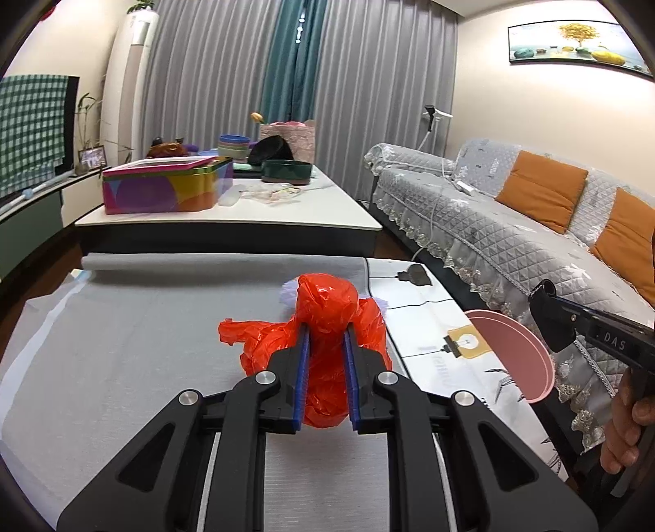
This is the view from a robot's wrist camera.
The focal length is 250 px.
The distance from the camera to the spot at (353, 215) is 46.9 centimeters.
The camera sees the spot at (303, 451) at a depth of 17.7 centimeters.
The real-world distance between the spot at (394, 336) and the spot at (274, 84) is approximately 217.2 centimeters.
